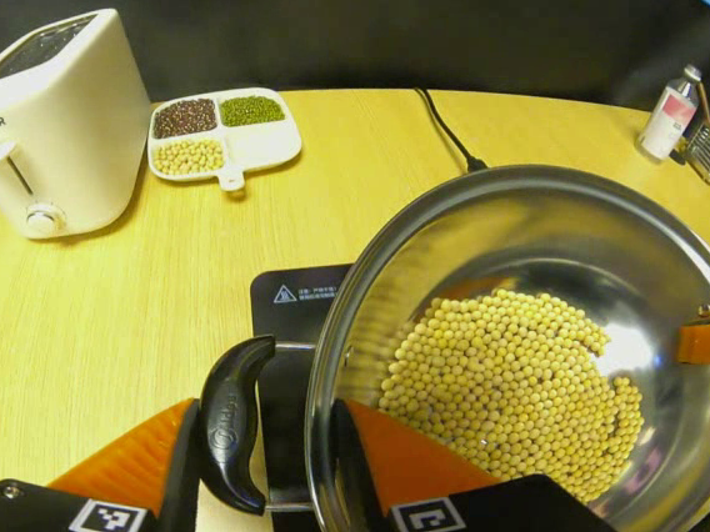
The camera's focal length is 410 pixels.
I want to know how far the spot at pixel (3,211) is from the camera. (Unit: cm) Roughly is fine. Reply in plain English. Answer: The spot at pixel (3,211) sits 22 cm from the camera.
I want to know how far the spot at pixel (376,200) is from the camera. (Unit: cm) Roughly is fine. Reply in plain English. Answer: The spot at pixel (376,200) sits 35 cm from the camera.
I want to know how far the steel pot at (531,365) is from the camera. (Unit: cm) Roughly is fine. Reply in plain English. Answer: The steel pot at (531,365) sits 22 cm from the camera.
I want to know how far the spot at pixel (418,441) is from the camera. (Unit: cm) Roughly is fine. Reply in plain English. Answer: The spot at pixel (418,441) sits 11 cm from the camera.
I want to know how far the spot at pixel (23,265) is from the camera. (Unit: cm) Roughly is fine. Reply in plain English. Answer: The spot at pixel (23,265) sits 25 cm from the camera.
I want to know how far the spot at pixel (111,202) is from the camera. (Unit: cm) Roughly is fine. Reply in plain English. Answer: The spot at pixel (111,202) sits 27 cm from the camera.
